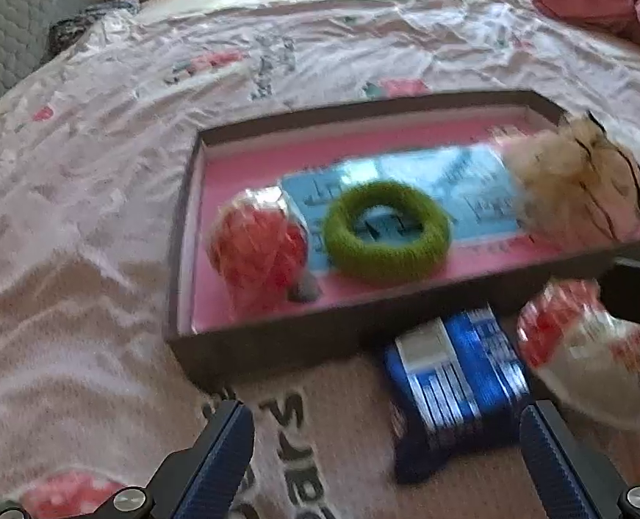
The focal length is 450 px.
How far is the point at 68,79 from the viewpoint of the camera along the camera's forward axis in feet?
2.001

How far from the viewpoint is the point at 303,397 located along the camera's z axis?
192mm

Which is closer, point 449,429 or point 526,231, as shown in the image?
point 449,429

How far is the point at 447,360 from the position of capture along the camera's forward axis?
0.173 meters

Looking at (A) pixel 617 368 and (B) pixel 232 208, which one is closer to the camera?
(A) pixel 617 368

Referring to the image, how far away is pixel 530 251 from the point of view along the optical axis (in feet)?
0.803

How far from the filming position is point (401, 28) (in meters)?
0.642

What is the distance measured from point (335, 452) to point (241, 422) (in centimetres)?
7.7

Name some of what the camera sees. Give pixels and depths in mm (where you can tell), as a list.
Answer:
- pale pink printed sheet (31, 240): 303 mm
- red-and-white packet (259, 247): 208 mm
- blue snack pack (458, 379): 165 mm
- blue card (458, 181): 310 mm
- green ring (386, 240)

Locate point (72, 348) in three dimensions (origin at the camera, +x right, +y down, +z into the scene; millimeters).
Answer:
(-145, 48, 231)

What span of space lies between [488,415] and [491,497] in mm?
34

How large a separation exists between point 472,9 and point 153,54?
0.601 metres

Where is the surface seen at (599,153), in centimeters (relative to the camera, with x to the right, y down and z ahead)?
(16.4, -6.7, 22.9)

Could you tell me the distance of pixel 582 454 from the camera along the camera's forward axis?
76 millimetres

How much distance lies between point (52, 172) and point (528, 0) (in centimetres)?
103.0

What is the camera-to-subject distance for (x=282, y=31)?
0.665 m

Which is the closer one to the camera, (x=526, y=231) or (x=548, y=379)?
(x=548, y=379)

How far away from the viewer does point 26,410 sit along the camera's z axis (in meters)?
0.190
